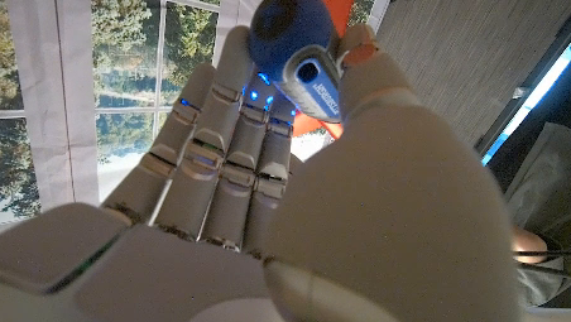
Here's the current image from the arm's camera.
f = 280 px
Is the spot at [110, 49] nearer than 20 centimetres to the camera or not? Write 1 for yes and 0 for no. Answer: 0
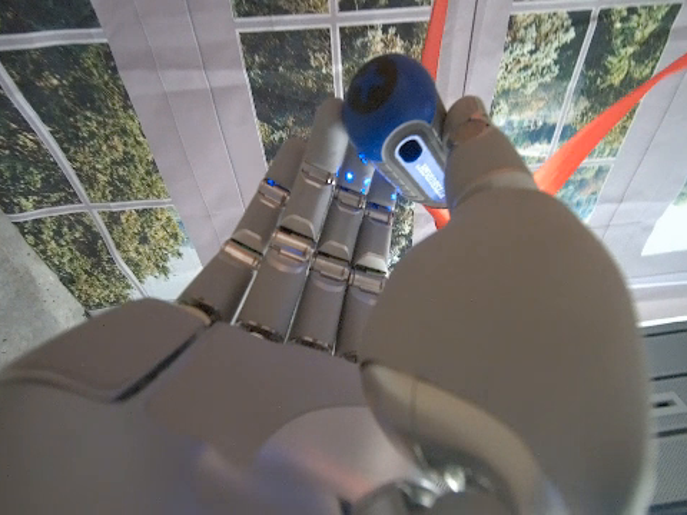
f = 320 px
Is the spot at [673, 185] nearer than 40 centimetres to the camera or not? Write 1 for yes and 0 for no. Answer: 0
